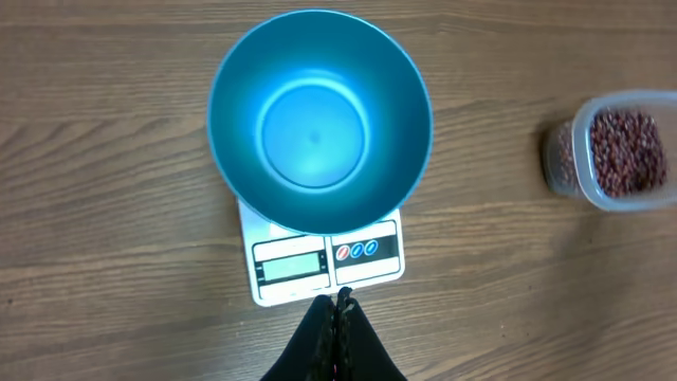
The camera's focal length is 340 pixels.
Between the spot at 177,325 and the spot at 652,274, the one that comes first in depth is the spot at 177,325.
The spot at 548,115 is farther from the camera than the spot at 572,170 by 56mm.
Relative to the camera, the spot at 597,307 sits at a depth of 417mm.
